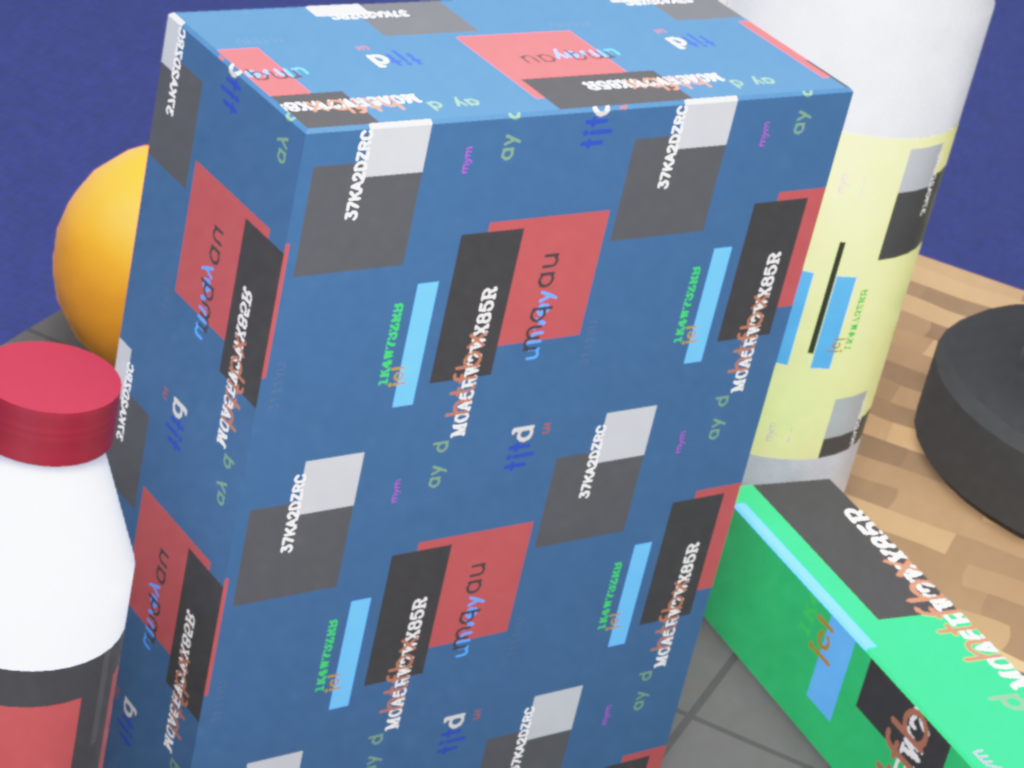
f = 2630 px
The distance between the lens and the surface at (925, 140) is 77 cm.
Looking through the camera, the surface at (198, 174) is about 58 cm away.
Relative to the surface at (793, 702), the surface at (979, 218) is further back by 226 cm.
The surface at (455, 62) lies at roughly 59 cm from the camera.
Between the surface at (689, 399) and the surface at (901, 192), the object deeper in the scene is the surface at (901, 192).
